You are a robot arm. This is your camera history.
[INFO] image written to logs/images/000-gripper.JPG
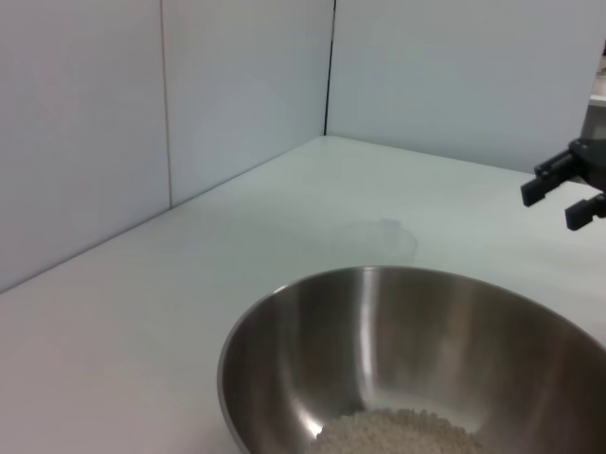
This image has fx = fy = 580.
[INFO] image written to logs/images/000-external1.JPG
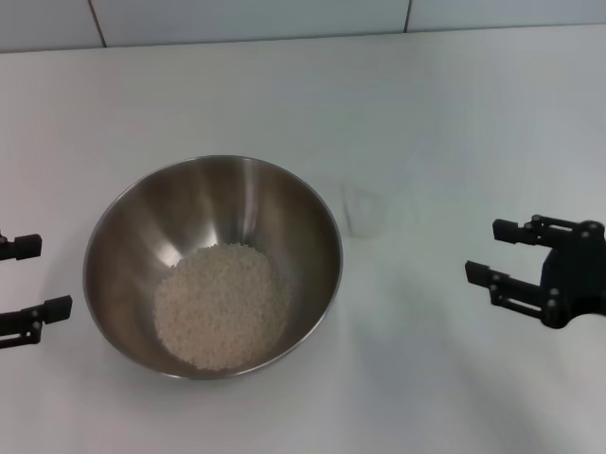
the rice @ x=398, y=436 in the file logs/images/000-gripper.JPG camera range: 37.7 cm
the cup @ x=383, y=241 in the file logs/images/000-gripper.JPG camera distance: 63.6 cm
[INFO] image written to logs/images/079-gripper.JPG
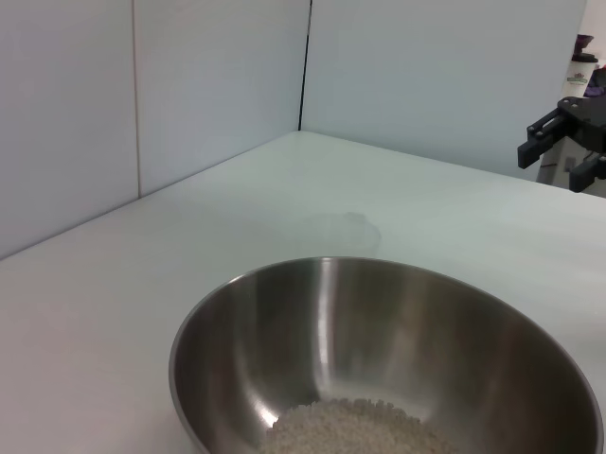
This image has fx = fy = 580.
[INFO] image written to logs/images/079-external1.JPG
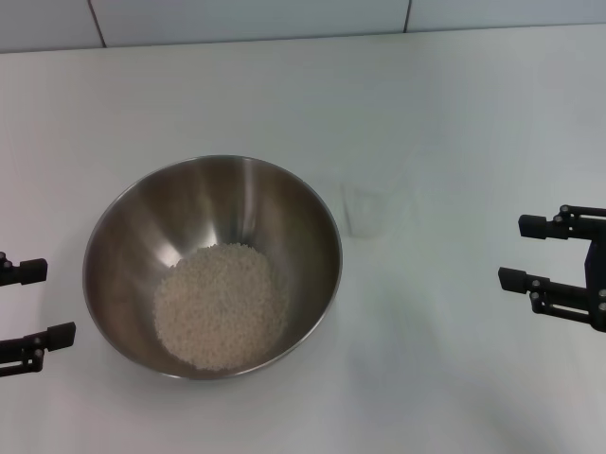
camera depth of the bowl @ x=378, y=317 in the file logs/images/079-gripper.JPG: 41.5 cm
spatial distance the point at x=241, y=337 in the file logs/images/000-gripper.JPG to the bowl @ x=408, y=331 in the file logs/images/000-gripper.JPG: 13.3 cm
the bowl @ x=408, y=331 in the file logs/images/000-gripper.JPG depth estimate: 41.2 cm
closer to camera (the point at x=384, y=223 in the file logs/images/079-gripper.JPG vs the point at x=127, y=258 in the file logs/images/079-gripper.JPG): the point at x=127, y=258 in the file logs/images/079-gripper.JPG
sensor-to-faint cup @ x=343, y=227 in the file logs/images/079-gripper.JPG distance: 65.6 cm
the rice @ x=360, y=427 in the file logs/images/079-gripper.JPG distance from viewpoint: 37.8 cm
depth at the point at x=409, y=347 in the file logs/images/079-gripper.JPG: 40.5 cm
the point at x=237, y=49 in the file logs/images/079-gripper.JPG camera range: 77.1 cm
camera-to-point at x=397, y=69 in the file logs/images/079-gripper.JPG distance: 89.4 cm
